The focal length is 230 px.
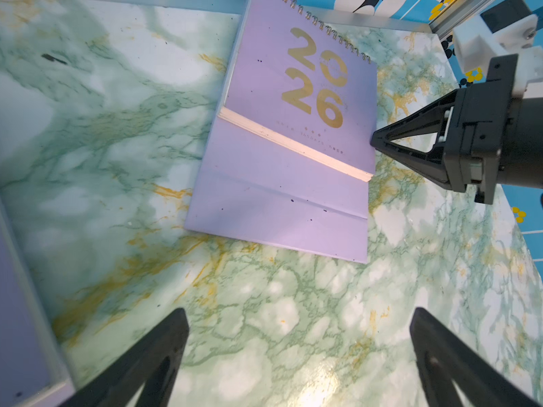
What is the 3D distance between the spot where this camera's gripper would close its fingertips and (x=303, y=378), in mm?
91

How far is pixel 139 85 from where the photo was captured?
0.15 m

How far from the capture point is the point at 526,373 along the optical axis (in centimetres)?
28.1

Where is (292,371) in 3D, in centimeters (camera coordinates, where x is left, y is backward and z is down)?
(-1.5, -15.7, 10.5)

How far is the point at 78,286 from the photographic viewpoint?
4.78 inches

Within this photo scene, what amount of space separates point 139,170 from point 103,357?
8.9 centimetres

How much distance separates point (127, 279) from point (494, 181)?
0.736 feet

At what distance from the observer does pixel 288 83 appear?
0.598 ft

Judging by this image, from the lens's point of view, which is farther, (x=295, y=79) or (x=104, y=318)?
(x=295, y=79)

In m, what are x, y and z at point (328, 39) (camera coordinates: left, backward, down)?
(-0.056, -0.210, -0.150)

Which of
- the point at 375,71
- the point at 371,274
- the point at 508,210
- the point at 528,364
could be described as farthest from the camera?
the point at 508,210

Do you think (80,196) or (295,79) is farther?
(295,79)

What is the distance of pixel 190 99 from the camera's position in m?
0.16

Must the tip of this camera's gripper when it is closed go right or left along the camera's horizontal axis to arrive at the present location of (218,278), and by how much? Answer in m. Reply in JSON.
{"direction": "left", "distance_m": 0.042}

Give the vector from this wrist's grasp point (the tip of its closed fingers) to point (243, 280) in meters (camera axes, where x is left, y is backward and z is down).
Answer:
(0.027, -0.057, 0.002)

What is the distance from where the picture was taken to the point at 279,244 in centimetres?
16.9

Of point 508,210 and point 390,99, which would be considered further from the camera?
point 508,210

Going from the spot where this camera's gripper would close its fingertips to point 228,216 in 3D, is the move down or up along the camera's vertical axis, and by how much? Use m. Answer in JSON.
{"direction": "up", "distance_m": 0.038}

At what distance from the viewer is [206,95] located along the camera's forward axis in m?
0.17

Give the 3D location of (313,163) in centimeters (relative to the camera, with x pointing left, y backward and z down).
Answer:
(-3.7, -19.2, -3.2)

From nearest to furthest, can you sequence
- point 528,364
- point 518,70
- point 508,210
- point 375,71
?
point 518,70 → point 375,71 → point 528,364 → point 508,210

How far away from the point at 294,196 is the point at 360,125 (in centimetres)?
9.9

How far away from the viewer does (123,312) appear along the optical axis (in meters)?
0.13

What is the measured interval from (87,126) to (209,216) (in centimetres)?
7.9

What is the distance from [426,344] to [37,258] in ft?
0.55

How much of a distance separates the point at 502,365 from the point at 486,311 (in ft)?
0.20

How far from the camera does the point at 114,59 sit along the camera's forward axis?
0.475 ft
